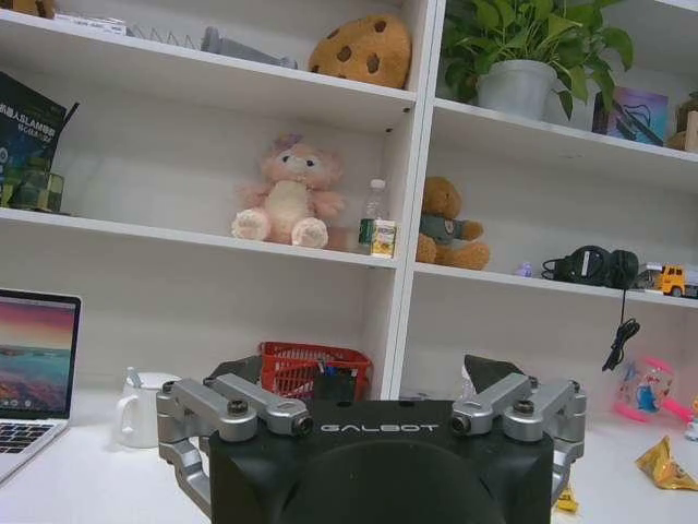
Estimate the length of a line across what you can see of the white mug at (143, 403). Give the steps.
Real size: about 11.4 cm
Edge pixels: (131, 446), (153, 372)
Size in the image = sqrt((153 - 131)^2 + (446 - 372)^2) = 77 px
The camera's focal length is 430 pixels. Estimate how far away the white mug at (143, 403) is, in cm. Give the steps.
Distance from the camera = focal length * real size / size in the image = 430 * 11.4 / 77 = 63.7 cm
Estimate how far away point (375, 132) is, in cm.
109.3
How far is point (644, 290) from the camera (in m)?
1.062
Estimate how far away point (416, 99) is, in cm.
87.8
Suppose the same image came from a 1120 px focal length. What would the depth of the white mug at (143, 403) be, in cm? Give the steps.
Distance from the camera = focal length * real size / size in the image = 1120 * 11.4 / 77 = 165.8 cm
